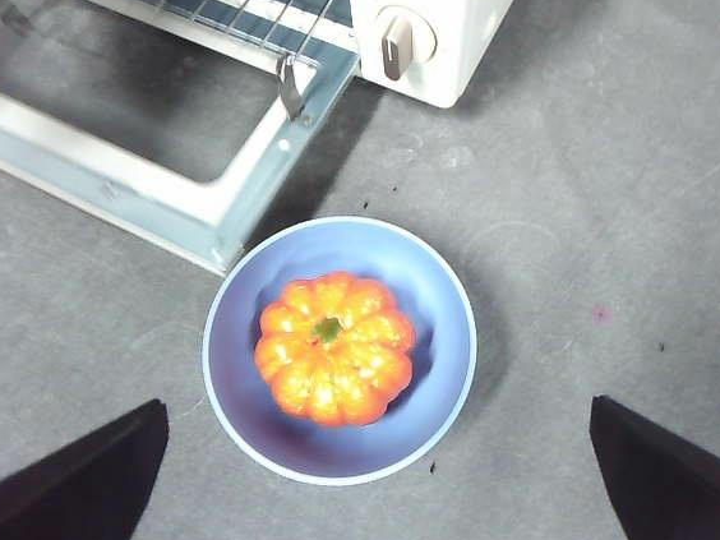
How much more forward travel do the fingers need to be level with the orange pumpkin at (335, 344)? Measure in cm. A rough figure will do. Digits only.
15
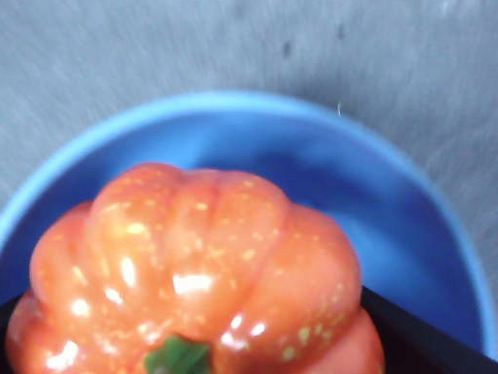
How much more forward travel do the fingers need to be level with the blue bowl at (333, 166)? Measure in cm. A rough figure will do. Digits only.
3
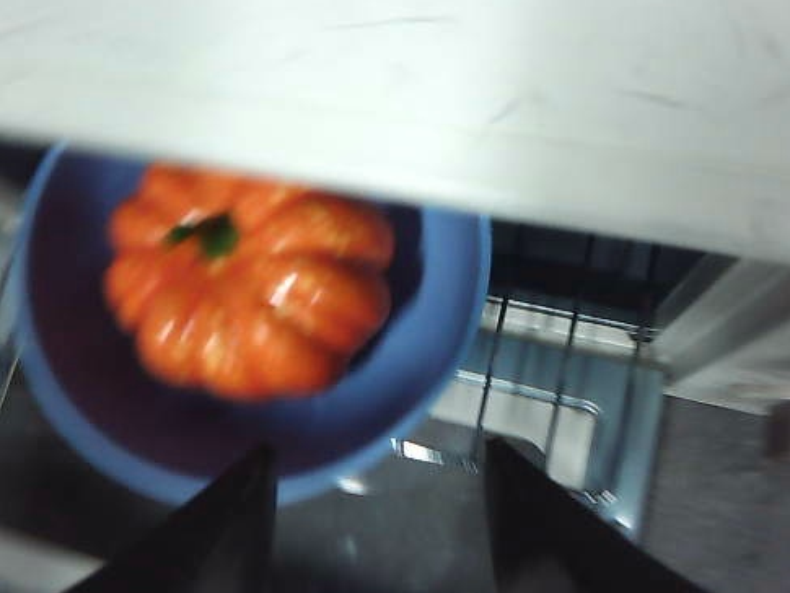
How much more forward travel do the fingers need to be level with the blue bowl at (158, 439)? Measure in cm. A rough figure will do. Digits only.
7
